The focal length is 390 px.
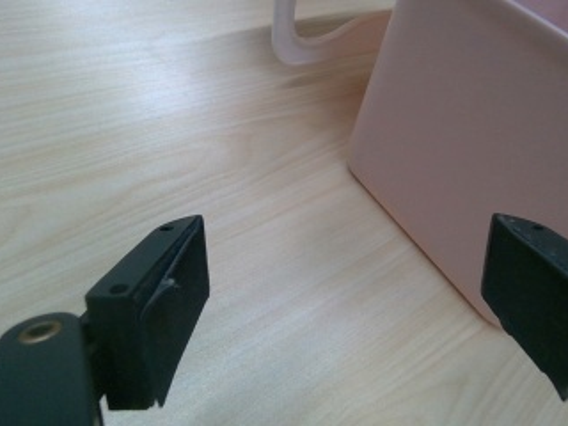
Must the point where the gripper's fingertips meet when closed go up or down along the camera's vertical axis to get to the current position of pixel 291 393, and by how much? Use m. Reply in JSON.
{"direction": "down", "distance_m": 0.064}

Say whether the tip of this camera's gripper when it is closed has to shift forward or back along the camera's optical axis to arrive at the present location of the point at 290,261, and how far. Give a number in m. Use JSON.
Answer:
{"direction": "forward", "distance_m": 0.074}

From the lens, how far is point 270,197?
0.208 m

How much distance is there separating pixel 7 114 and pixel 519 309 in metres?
0.248

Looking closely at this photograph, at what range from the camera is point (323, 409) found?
0.151m

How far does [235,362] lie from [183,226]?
8.8 centimetres

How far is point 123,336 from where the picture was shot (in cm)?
6.5

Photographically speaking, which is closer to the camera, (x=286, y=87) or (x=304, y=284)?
(x=304, y=284)

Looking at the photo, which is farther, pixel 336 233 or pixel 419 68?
pixel 336 233

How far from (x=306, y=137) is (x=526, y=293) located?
0.580 feet

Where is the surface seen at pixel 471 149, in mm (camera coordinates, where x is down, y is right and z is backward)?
(-26, 77, -152)

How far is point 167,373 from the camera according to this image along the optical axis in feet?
0.246

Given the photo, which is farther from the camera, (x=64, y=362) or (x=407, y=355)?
(x=407, y=355)

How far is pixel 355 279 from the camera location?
0.187 meters

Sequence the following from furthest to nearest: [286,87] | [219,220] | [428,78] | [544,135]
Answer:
[286,87] > [219,220] > [428,78] > [544,135]

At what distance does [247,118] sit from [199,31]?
0.317ft

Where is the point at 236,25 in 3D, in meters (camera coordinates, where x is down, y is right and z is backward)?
(-0.145, -0.036, -0.300)

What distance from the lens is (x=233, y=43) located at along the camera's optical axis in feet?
0.937

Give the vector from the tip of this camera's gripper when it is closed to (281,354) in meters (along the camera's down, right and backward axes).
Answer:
(0.051, -0.018, -0.048)

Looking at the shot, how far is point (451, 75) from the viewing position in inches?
5.79

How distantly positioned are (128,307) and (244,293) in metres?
0.112

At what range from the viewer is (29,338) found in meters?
0.064

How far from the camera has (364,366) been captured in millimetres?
163

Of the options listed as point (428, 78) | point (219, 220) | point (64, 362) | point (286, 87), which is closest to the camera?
point (64, 362)

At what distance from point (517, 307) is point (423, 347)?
0.320ft

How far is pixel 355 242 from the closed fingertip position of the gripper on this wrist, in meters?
0.089

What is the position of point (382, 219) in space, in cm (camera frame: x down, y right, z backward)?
(0.3, 5.5, -21.1)
